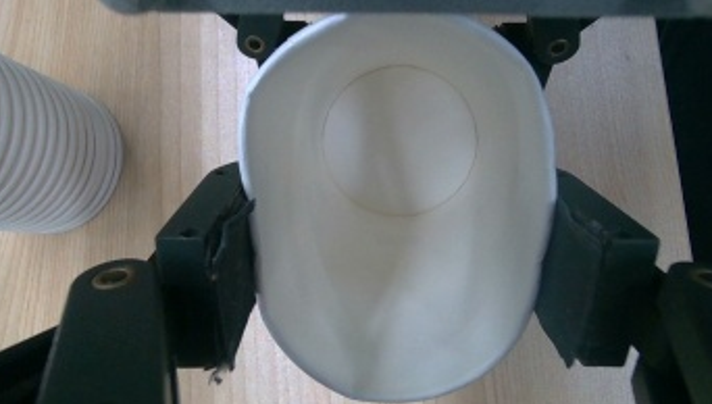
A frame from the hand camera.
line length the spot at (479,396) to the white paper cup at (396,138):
12.7 cm.
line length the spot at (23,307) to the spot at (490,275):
23.1 cm.
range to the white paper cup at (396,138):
11.9 cm.
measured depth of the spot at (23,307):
22.1 cm.
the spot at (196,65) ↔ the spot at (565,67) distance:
17.4 cm.
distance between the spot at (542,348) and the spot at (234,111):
17.5 cm.
